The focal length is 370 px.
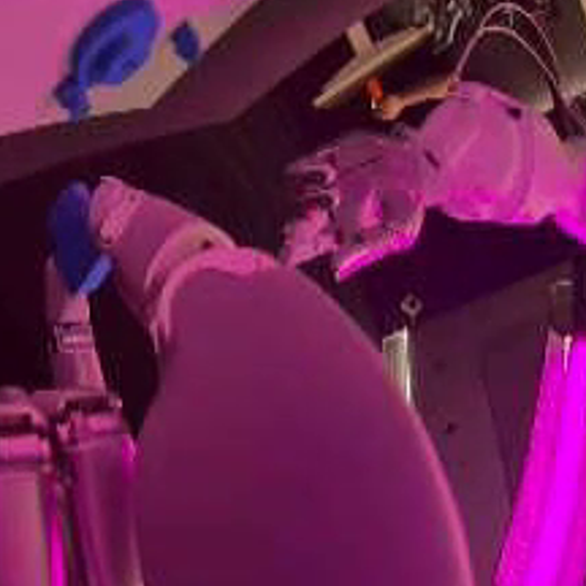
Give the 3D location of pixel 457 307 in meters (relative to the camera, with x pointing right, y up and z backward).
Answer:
(1.276, -0.062, -2.804)

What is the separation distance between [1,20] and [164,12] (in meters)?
0.124

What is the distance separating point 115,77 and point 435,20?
151.6 cm

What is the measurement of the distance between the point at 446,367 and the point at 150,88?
8.635ft

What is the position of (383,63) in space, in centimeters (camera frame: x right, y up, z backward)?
(43.3, 77.6, -152.2)

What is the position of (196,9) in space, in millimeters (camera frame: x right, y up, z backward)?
(-58, 171, -242)

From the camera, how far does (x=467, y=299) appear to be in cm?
274.0

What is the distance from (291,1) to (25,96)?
0.284 m

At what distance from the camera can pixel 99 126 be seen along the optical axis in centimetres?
31.5

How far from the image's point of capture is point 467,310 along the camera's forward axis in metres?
2.720

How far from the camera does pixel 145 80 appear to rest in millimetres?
289

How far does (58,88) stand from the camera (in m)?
0.190

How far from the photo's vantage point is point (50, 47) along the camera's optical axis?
0.505 ft

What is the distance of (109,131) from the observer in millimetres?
351

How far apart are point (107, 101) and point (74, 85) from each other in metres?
0.083

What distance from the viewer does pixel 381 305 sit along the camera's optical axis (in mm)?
2994

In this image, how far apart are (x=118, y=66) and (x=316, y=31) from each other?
41.3cm

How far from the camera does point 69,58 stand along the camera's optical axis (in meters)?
0.177
